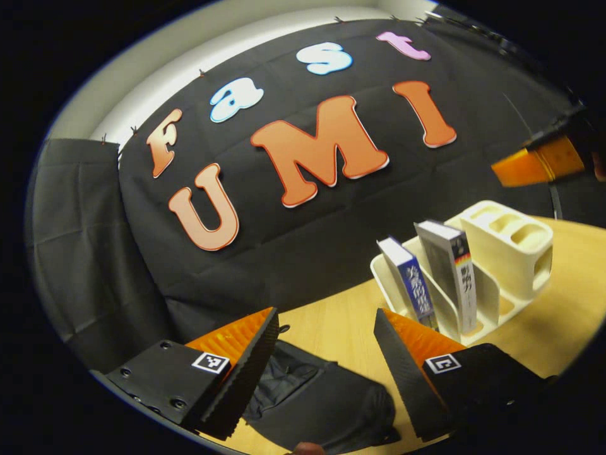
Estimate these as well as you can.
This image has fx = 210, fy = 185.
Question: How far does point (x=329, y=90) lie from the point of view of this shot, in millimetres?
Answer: 537 millimetres

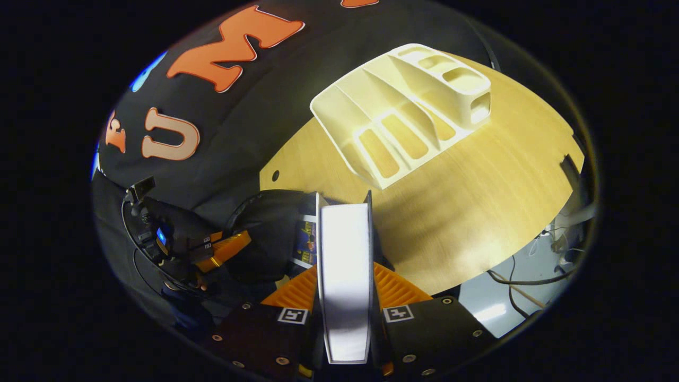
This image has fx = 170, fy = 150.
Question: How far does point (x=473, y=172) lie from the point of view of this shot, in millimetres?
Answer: 251 millimetres

